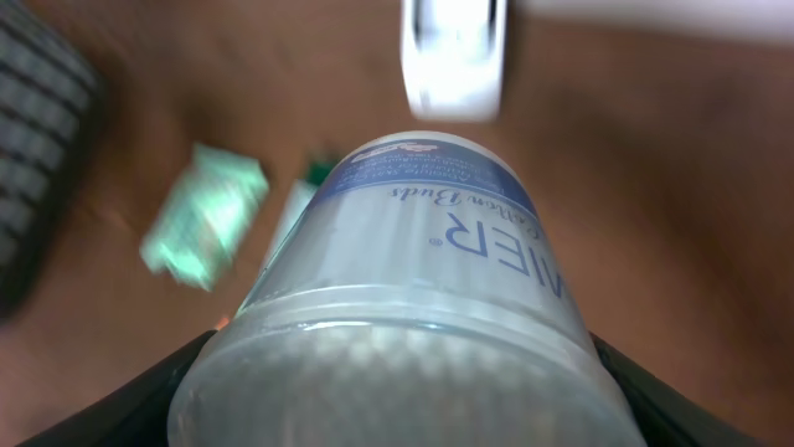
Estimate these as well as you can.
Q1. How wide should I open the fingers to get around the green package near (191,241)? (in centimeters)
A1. About 7.9cm.

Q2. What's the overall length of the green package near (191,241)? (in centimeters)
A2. It comes to about 13.5cm.

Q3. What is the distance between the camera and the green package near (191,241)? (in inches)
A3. Looks like 15.4in.

